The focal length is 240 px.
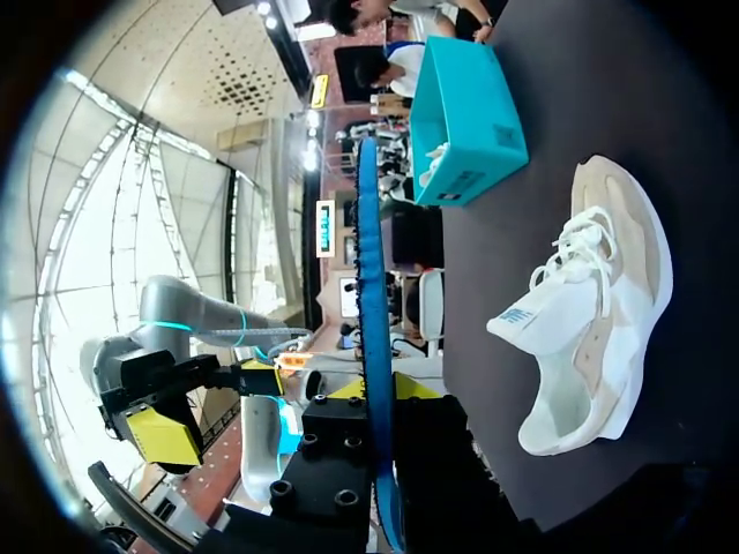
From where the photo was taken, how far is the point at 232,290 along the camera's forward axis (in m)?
5.366

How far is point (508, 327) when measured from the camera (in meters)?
0.141

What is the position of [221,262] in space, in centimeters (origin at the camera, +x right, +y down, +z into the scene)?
(-418.8, -54.5, 515.4)

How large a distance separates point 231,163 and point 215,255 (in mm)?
2617

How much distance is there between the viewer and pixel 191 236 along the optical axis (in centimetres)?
409.2

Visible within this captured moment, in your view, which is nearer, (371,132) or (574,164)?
(574,164)

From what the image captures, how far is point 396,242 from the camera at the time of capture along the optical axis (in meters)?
1.773

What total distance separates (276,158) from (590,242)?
6.826 metres

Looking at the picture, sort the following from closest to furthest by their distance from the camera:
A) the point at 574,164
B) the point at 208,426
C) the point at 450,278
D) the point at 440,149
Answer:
the point at 574,164, the point at 440,149, the point at 450,278, the point at 208,426

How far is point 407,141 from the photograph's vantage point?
167.16 inches

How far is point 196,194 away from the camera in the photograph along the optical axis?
4.165m

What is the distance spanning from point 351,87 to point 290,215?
13.189 feet

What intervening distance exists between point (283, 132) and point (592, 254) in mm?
7036

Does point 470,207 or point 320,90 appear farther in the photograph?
point 320,90

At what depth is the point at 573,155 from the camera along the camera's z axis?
207 mm

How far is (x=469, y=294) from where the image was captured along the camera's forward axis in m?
0.650

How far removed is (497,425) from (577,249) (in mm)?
454

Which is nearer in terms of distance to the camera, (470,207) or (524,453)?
(524,453)

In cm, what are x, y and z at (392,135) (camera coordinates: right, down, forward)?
(11.8, -275.9, 391.9)

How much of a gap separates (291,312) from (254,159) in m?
4.651

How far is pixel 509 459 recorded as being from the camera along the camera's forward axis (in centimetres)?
34.8

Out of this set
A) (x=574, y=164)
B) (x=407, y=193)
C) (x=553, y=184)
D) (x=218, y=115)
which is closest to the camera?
(x=574, y=164)

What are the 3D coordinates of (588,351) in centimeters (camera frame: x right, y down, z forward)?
(14.0, 4.7, 12.0)
